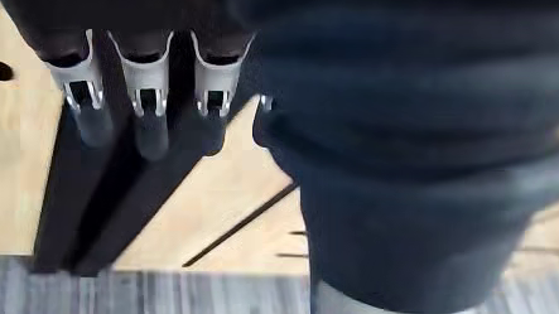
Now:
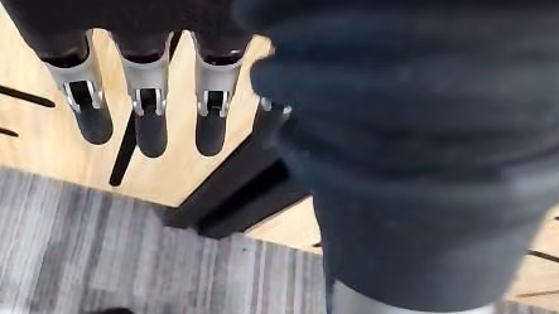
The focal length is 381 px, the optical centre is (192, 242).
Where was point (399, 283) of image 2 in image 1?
on the gripper
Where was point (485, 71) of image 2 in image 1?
on the gripper
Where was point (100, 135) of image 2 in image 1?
on the gripper
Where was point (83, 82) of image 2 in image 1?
on the gripper
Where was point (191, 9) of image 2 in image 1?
on the gripper
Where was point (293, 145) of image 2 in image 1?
on the gripper
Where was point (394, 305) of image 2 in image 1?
on the gripper
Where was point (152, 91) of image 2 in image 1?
on the gripper
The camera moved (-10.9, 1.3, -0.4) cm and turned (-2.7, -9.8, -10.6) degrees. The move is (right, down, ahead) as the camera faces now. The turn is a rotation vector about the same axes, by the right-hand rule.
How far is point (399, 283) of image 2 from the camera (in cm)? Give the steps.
In image 1: it moves with the camera, so can't triangulate
Depth ~ 6.8 cm
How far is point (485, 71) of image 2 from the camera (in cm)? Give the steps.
In image 1: it moves with the camera, so can't triangulate
Depth ~ 4.7 cm
